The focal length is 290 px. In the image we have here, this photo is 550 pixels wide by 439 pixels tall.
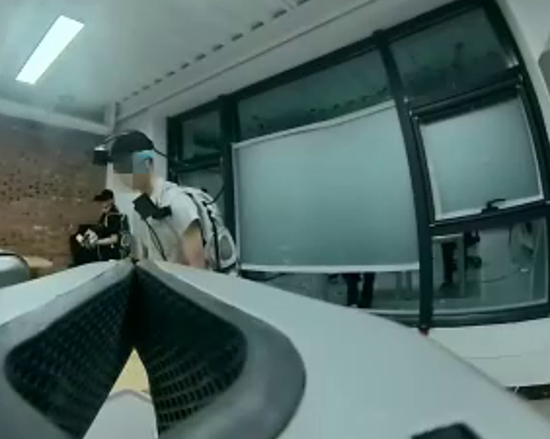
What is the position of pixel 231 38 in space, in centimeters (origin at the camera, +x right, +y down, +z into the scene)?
(-30.5, -168.6, 248.8)

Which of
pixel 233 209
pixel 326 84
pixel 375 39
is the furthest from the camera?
pixel 233 209

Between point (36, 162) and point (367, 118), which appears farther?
point (36, 162)

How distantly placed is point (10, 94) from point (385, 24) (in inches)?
166.19

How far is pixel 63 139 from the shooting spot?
3191mm

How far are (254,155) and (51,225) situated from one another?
107.30 inches

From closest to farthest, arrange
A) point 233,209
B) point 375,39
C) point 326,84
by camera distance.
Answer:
1. point 375,39
2. point 326,84
3. point 233,209

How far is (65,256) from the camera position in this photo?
334.9cm

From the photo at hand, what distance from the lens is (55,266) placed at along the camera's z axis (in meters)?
3.233

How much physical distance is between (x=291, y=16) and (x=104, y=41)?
176.3 centimetres

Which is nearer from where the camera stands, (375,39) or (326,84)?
(375,39)

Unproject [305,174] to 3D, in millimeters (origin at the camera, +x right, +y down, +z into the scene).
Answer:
(277, -390, 2807)

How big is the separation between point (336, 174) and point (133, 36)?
2.196 meters

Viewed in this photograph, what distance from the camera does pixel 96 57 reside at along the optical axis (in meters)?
2.293

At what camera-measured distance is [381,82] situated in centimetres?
243.5

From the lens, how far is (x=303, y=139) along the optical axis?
279.3 cm

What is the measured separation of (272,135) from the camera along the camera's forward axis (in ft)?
9.651

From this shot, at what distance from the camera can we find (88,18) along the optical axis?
1690mm

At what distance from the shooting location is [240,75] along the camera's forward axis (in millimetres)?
2728

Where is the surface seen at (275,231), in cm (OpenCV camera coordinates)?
(1.0, 10.9, 297.1)

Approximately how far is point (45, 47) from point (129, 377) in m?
2.199

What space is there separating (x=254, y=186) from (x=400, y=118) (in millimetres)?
1457
